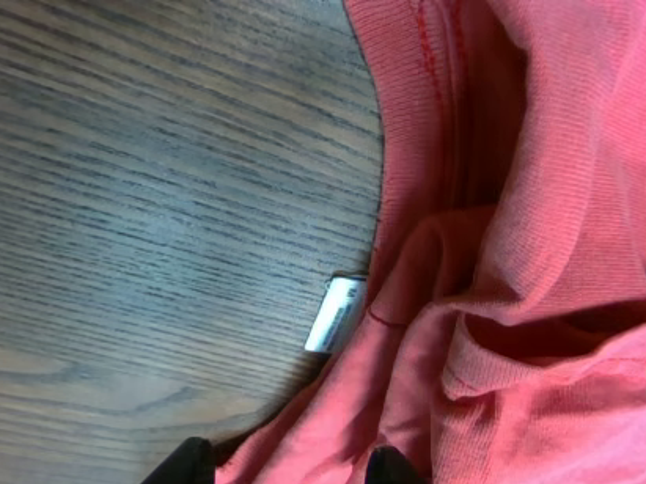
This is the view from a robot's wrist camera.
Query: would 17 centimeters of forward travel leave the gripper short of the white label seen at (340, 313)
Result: No
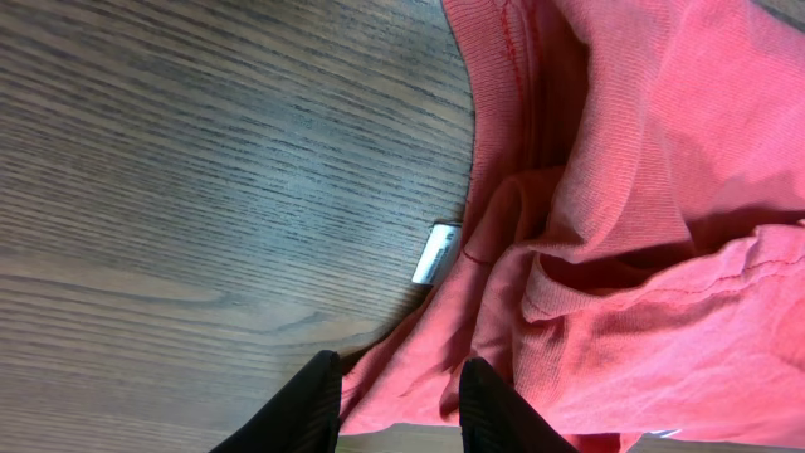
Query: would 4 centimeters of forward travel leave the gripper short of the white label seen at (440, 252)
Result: Yes
